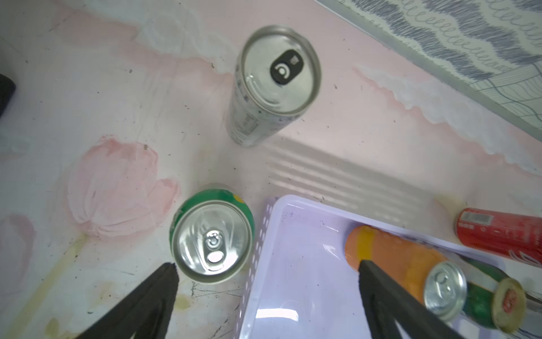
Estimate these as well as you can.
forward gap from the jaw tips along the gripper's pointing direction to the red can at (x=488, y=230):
16 cm
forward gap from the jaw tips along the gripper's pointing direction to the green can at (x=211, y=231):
4 cm
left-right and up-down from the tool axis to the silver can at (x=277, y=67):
Right 1 cm, then up 9 cm
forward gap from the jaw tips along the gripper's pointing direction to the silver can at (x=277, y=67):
7 cm
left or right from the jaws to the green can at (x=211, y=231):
Left
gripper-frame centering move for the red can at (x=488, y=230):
Right 35 cm, then down 13 cm
